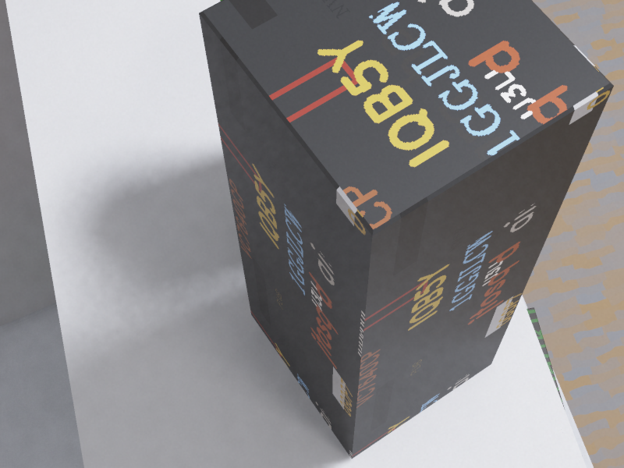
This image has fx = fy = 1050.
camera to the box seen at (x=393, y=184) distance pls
22.7 centimeters.

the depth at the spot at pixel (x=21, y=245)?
71.7 centimeters.

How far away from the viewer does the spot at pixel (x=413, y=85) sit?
23.9 centimeters.

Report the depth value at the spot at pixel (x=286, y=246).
30.1 centimeters.

